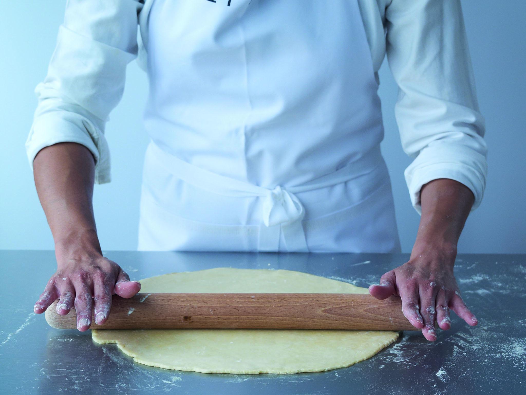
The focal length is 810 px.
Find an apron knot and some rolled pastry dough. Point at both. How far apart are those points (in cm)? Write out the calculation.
Apron knot: pixel (281, 207), depth ~ 126.7 cm
Rolled pastry dough: pixel (247, 341), depth ~ 97.7 cm
Difference in the image plane ~ 16.4 cm
Depth difference = 126.7 - 97.7 = 29.0 cm
Distance = sqrt(difference in the image plane**2 + depth difference**2) = sqrt(16.4**2 + 29.0**2) = 33.3 cm
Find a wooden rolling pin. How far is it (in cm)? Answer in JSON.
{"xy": [245, 312], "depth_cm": 98.6}
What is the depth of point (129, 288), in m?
0.980
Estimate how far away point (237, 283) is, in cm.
115.3
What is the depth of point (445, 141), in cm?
120.9
